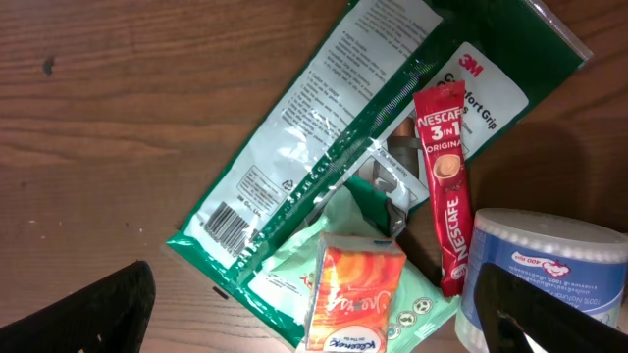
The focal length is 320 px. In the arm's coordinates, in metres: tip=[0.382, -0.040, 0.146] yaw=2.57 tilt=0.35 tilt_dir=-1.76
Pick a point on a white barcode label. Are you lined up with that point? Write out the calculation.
White barcode label: pixel (228, 228)
Going straight down, the gripper lands at: (337, 206)
Offset right in the image ≈ -0.085 m
Offset up in the image ≈ -0.023 m
Image right, in the arm's axes = (cos(yaw), sin(yaw)) = (cos(2.57), sin(2.57)) = (-0.841, 0.541)
Image up, in the arm's axes = (-sin(yaw), cos(yaw)) = (-0.541, -0.841)
Move = offset right × image right + offset up × image up = -0.085 × (-0.841, 0.541) + (-0.023) × (-0.541, -0.841) = (0.084, -0.027) m
New position = tip + move = (0.382, -0.040) + (0.084, -0.027) = (0.466, -0.067) m
Distance to move = √(0.084² + (-0.027)²) = 0.088 m
Lined up (within 0.02 m)? 0.088 ≥ 0.02, so no
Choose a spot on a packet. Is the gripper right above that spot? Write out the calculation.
Packet: pixel (439, 101)
Going straight down, the gripper lands at: (337, 206)
Offset right in the image ≈ 0.061 m
Offset up in the image ≈ 0.069 m
Image right, in the arm's axes = (cos(yaw), sin(yaw)) = (cos(2.57), sin(2.57)) = (-0.841, 0.541)
Image up, in the arm's axes = (-sin(yaw), cos(yaw)) = (-0.541, -0.841)
Move = offset right × image right + offset up × image up = 0.061 × (-0.841, 0.541) + 0.069 × (-0.541, -0.841) = (-0.089, -0.025) m
New position = tip + move = (0.382, -0.040) + (-0.089, -0.025) = (0.293, -0.065) m
Distance to move = √((-0.089)² + (-0.025)²) = 0.092 m
Lined up (within 0.02 m)? 0.092 ≥ 0.02, so no
